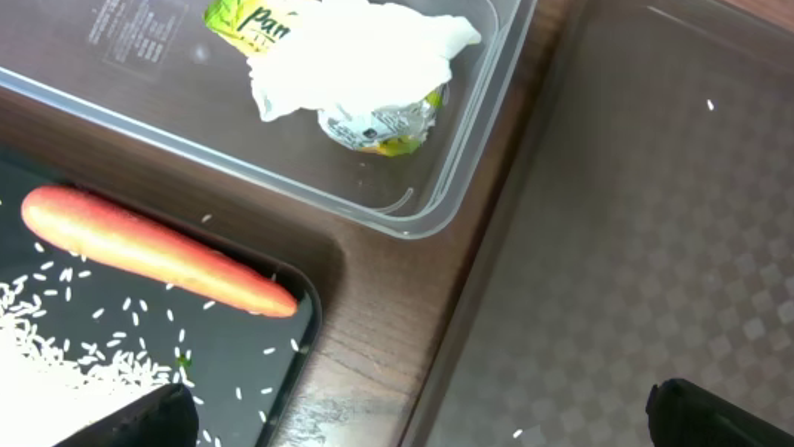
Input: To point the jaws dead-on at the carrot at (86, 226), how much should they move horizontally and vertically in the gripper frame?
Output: 162 mm left, 24 mm down.
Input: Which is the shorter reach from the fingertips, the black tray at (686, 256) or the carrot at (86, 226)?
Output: The carrot.
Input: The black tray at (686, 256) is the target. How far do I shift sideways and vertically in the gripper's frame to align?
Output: 157 mm right, 64 mm down.
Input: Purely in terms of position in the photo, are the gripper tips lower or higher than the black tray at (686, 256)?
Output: Lower.
